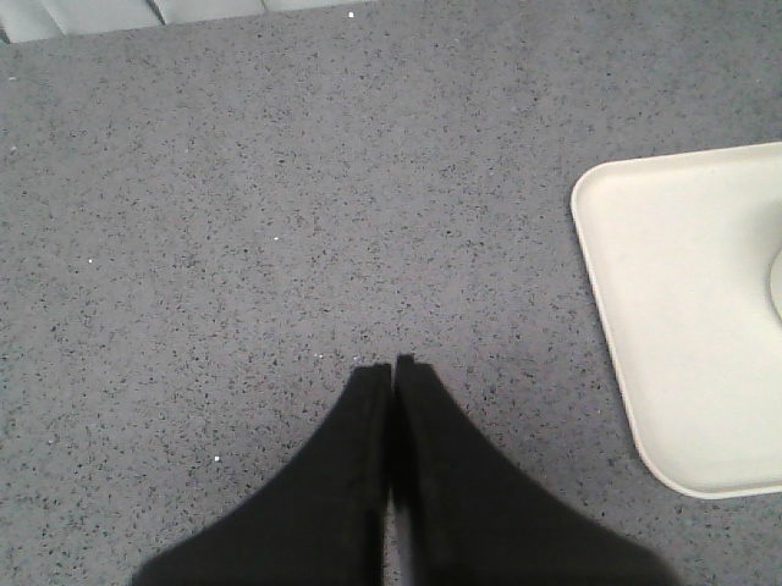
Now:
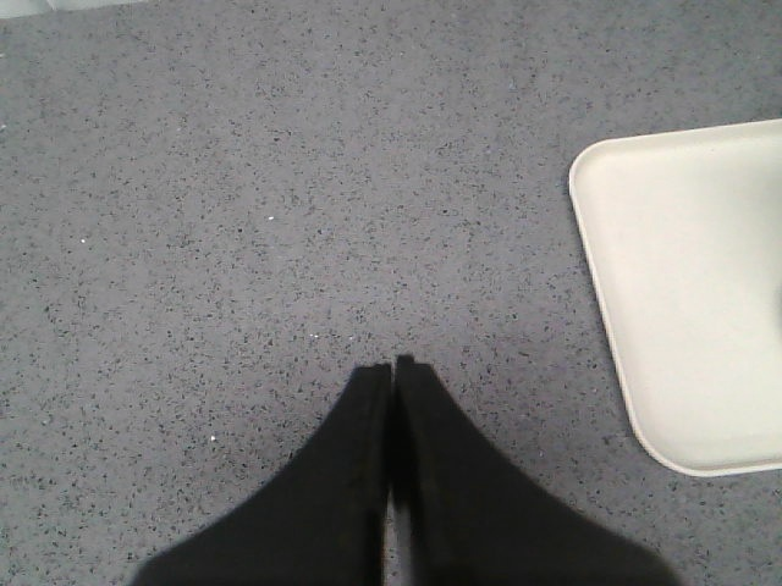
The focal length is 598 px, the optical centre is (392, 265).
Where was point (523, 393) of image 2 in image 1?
[527, 414]
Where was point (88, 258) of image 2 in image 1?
[95, 278]
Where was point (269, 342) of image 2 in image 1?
[274, 362]
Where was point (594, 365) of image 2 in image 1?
[598, 386]
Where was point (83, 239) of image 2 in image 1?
[91, 260]
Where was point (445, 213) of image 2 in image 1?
[449, 233]
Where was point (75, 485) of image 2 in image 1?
[79, 505]
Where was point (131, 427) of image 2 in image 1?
[136, 447]
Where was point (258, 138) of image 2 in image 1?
[264, 160]
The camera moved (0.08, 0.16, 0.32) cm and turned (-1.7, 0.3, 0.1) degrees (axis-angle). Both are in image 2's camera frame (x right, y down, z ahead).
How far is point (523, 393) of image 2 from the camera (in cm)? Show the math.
Match in image 1: (527, 414)
Lens distortion: small
Corrected for the turn = (527, 414) rotated by (1.7, -0.3, -0.1) degrees = (523, 395)
Parallax in y = 395 - 393 = 2 px, too small to triangulate
Depth by eye: about 36.1 cm
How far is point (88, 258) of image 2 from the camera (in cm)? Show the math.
Match in image 1: (95, 278)
Lens distortion: small
Corrected for the turn = (95, 278) rotated by (1.7, -0.3, -0.1) degrees = (91, 261)
Parallax in x = 91 - 88 = 3 px, too small to triangulate
Depth by eye: about 41.8 cm
